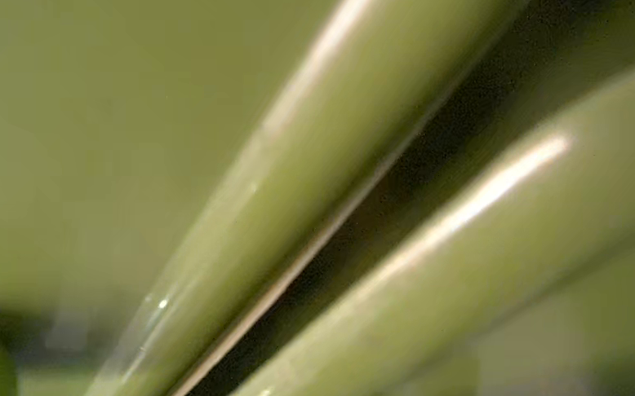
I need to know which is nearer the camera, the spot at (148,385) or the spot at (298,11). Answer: The spot at (298,11).
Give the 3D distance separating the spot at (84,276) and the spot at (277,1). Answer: 4.1 cm.
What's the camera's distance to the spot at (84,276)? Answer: 6.7 cm.
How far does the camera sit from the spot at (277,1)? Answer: 4.5 cm.
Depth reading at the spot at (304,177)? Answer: 5.3 cm.
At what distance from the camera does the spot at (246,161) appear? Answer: 5.4 cm.
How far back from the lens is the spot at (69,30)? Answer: 4.6 cm.
